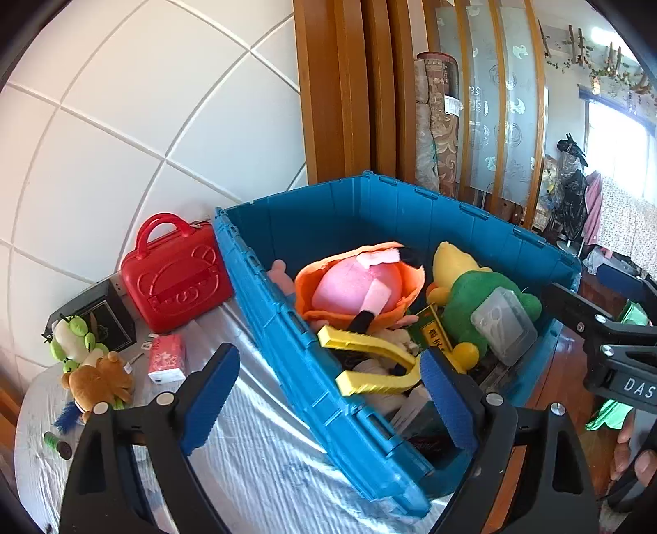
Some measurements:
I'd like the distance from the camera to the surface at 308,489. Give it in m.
Its depth is about 0.297 m.

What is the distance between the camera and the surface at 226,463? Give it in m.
It's 0.327 m away.

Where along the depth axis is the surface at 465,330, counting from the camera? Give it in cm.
Roughly 27.0 cm.

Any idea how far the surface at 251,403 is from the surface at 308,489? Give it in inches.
It's about 7.9 in.

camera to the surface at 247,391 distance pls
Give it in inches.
It's roughly 17.7 in from the lens.

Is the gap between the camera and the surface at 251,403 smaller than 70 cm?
yes

